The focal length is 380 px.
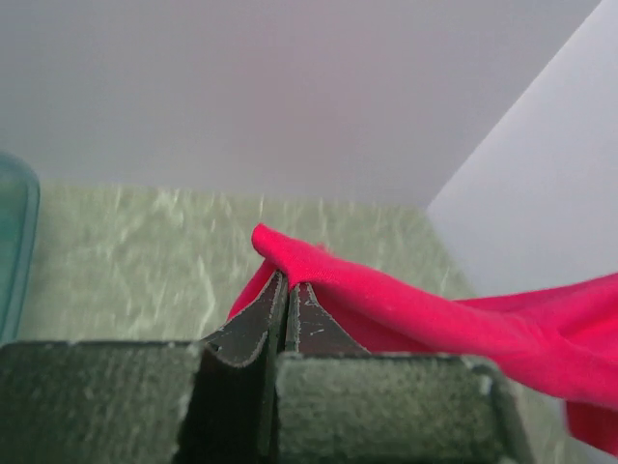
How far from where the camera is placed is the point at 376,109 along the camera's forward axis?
2.475 ft

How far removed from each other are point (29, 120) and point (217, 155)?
0.291 m

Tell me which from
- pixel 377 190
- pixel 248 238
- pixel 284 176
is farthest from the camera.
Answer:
pixel 377 190

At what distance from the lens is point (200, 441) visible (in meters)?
0.040

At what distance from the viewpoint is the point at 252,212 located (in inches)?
30.78

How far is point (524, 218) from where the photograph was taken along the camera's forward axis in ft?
2.750

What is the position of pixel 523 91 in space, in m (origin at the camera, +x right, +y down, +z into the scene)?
(0.490, -0.324, 0.847)

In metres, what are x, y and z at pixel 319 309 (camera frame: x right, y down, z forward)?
(0.003, 0.020, 0.102)

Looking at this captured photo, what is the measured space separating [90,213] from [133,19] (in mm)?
308

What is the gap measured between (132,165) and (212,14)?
0.296 metres

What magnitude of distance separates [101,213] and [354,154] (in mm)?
512

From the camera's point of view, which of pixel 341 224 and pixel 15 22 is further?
pixel 341 224

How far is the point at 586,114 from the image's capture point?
2.424 ft

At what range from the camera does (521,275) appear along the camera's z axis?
841mm

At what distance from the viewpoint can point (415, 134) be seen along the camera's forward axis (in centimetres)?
84.4

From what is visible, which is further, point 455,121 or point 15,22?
point 455,121

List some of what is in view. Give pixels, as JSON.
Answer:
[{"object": "red t-shirt", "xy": [386, 300]}]

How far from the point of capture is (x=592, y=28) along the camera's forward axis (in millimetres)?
736
